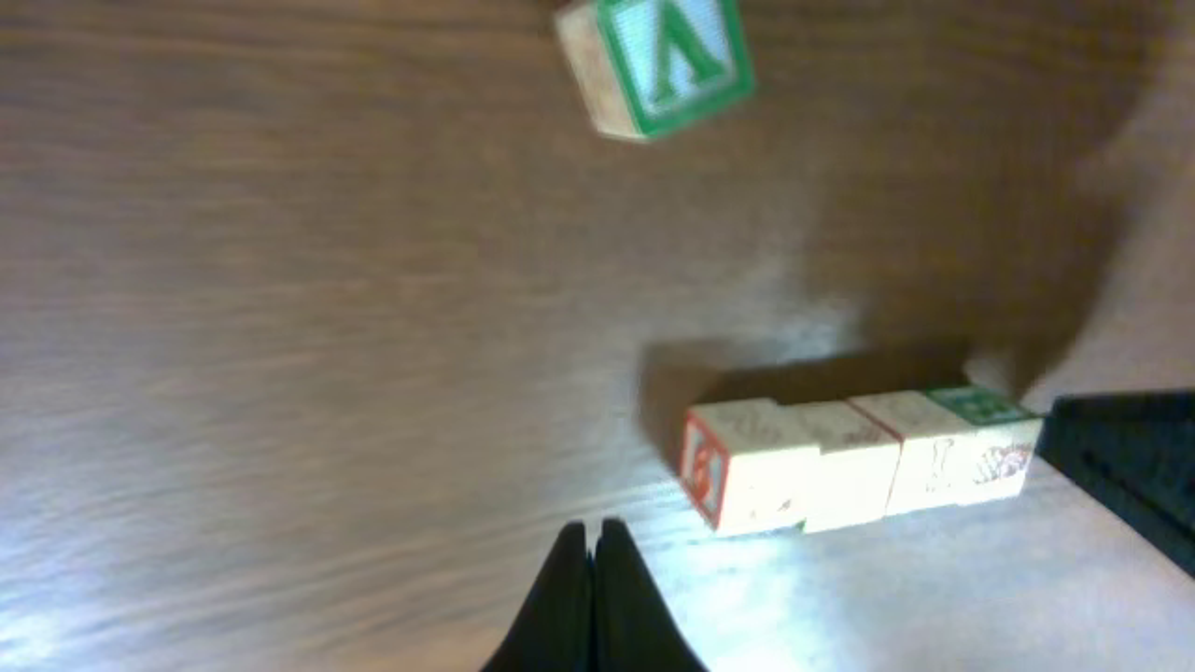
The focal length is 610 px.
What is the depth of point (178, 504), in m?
0.160
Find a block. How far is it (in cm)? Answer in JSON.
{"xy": [749, 456], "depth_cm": 17.1}
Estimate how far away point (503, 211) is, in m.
0.159
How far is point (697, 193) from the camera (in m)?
0.173
